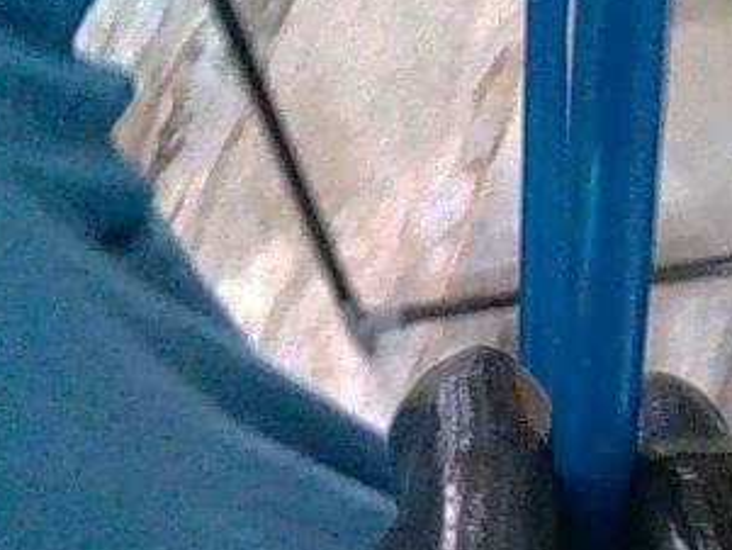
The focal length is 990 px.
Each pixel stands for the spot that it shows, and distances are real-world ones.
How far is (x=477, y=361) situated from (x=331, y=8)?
1.110 metres

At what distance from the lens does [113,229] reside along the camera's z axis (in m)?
0.282

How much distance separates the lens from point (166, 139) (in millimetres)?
1138

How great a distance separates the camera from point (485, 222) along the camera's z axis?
96.3cm

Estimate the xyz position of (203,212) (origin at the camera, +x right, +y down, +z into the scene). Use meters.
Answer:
(-0.168, -0.063, 1.071)

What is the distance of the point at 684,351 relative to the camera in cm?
81.9

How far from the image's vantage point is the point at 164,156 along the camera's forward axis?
112.7 centimetres

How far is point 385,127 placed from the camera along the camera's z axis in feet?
3.458

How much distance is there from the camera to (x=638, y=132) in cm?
6.8

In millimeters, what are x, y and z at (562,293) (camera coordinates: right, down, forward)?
(15, 1, 72)

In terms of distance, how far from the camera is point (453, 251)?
0.961 metres

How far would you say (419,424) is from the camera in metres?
0.078

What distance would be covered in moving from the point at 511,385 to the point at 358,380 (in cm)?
84.5

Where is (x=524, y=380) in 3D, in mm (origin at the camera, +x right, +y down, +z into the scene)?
(13, 9, 82)
